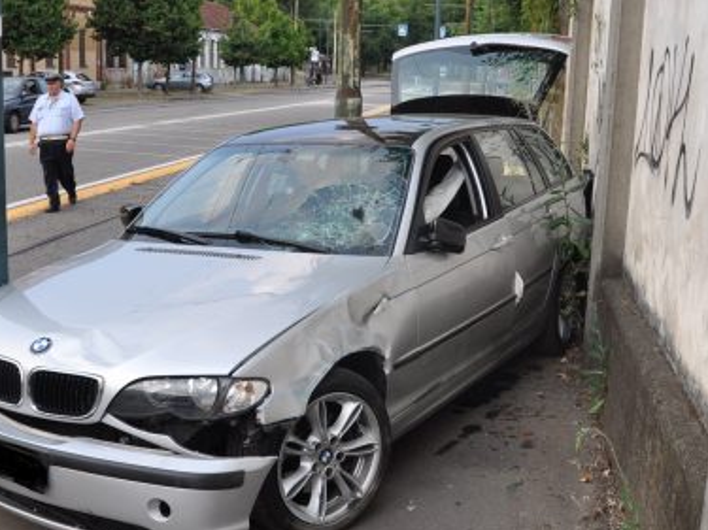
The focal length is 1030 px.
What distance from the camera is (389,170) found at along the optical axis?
505 cm

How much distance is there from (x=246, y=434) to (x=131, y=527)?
51 centimetres

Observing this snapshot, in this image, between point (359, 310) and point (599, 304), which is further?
point (599, 304)

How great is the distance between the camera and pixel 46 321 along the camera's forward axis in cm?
386

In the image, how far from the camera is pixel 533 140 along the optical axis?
6.68 m

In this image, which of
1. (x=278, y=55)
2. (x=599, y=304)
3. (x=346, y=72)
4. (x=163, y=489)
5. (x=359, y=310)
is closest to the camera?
(x=163, y=489)

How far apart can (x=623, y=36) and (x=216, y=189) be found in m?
2.41

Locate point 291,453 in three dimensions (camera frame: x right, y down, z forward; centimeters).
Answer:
(-23, 70, 382)

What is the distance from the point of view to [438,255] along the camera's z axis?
4816 mm

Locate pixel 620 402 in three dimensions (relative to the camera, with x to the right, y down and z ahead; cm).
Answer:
(117, 61, 468)

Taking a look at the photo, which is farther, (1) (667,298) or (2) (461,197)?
(2) (461,197)

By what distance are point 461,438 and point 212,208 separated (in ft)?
5.57

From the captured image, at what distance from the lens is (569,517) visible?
4359 millimetres

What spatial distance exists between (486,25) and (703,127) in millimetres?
17075

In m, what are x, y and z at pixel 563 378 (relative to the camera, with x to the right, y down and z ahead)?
(1.23, 0.67, 6.21)

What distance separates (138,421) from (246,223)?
5.36 feet

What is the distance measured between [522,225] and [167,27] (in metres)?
47.7

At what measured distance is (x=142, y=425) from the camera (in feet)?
11.4

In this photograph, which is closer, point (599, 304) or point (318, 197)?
point (318, 197)

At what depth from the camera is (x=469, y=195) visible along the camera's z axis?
5.43 m

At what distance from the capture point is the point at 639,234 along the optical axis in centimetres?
539

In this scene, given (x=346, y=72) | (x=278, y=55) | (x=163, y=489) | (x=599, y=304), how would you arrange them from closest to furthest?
(x=163, y=489) → (x=599, y=304) → (x=346, y=72) → (x=278, y=55)

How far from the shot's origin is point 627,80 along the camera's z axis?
18.9 feet
